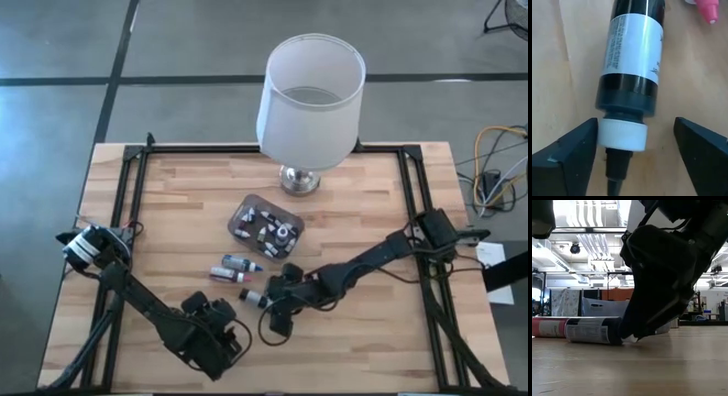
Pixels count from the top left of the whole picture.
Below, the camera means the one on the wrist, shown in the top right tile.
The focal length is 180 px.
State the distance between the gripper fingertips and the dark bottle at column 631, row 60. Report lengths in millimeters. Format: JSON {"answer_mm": 43}
